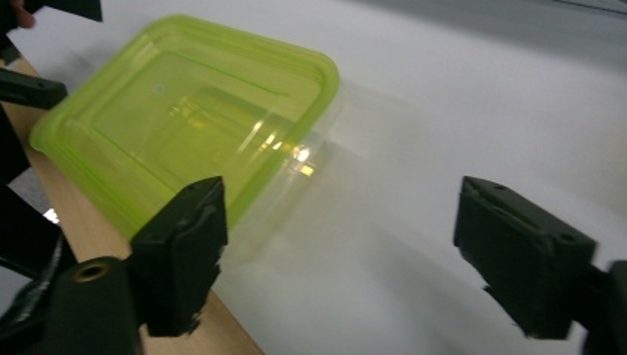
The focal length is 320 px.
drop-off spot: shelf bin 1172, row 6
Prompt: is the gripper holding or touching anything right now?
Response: no, its fingers are open with nothing between them.

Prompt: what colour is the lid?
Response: it's a bright yellowish green.

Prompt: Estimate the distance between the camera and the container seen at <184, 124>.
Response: Around 22.3 cm

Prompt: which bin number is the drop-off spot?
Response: it's bin 1172.

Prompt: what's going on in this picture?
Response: a clear plastic container with a green lid sits near the edge of a white table, with dark gripper fingers in the foreground.

